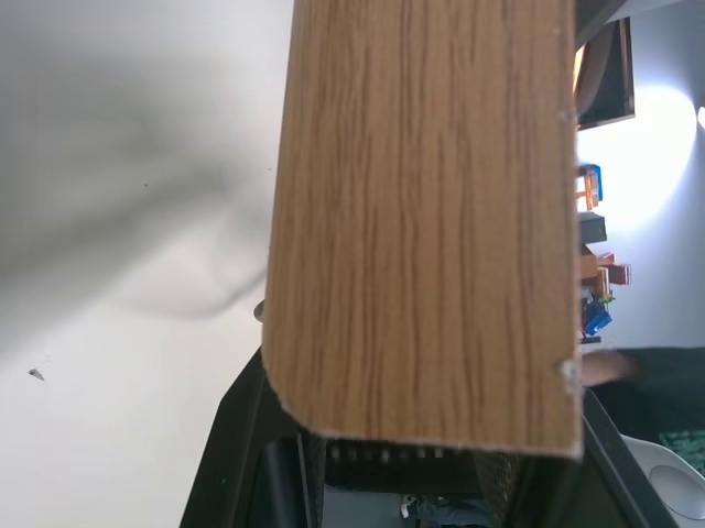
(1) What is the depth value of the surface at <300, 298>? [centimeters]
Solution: 5.5 centimeters
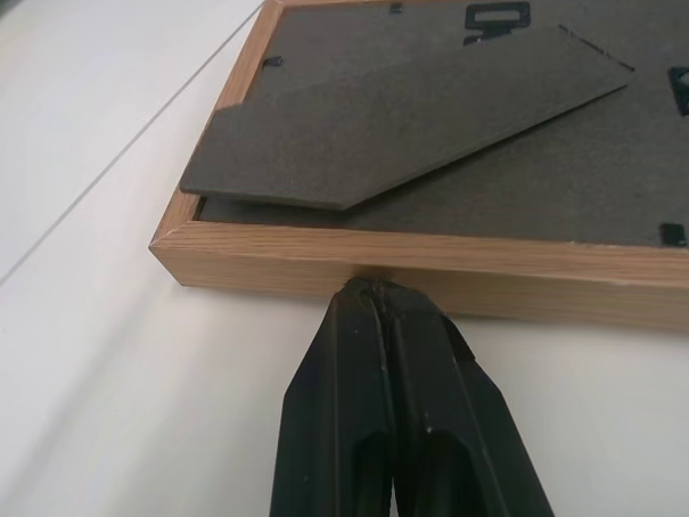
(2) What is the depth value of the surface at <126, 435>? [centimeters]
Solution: 12.0 centimeters
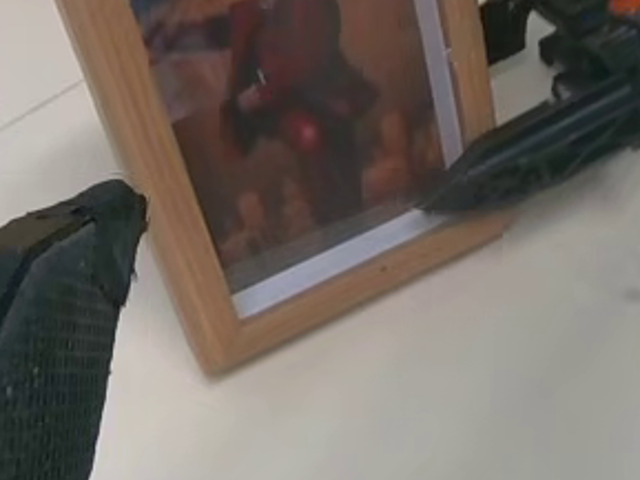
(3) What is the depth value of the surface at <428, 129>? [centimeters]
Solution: 28.3 centimeters
